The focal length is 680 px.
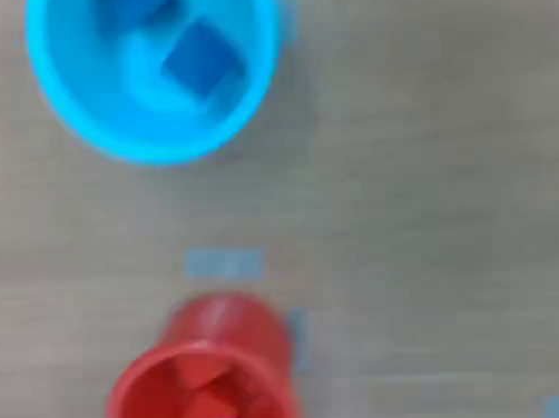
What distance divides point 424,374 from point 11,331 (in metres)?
0.24

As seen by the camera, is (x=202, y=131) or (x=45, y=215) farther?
(x=45, y=215)

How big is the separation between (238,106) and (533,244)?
0.625ft

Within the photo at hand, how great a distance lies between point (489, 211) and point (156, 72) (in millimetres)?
189

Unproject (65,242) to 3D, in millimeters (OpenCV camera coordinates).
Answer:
(-120, 19, 387)

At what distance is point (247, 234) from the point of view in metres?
0.38

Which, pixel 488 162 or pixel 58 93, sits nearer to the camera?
pixel 58 93

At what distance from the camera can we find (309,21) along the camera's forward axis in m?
0.34

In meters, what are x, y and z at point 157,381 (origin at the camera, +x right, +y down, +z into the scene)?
(-0.068, 0.096, 0.383)

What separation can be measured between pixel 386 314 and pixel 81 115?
8.00 inches

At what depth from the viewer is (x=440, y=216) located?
366 millimetres

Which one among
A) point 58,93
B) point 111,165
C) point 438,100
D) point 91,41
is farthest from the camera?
point 111,165

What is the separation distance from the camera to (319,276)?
38.4 cm

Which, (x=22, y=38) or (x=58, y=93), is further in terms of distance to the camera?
(x=22, y=38)

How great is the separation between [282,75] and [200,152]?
0.267 ft

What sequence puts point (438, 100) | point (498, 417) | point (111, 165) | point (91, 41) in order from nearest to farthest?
1. point (91, 41)
2. point (438, 100)
3. point (111, 165)
4. point (498, 417)

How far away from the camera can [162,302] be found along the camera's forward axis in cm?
39.7

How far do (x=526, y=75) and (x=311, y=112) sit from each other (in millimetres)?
108

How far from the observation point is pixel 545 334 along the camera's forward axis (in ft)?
1.27

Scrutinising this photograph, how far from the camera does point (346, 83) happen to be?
34.5cm

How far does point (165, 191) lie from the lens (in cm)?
37.2

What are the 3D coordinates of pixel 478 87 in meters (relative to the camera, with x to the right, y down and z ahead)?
(0.100, -0.061, 0.341)

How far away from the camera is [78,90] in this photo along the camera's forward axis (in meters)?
0.30
